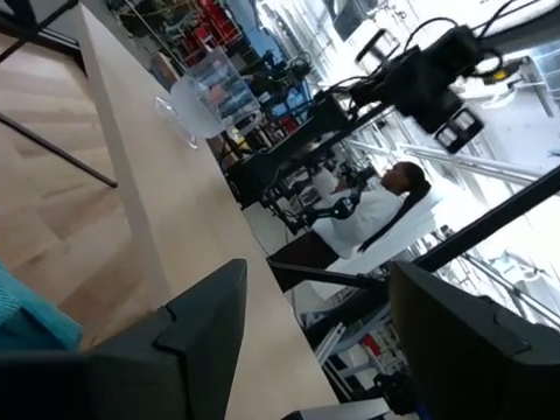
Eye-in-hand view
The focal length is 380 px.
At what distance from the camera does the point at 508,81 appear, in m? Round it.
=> It's roughly 3.02 metres from the lens.
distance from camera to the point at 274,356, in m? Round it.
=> I'd estimate 0.25 metres.
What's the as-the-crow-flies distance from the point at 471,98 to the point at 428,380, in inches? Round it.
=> They're about 153 inches apart.
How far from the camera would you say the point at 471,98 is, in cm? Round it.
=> Looks like 340 centimetres.
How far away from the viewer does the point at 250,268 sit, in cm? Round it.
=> The point at 250,268 sits about 32 centimetres away.
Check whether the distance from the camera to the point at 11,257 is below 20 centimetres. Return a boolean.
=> false
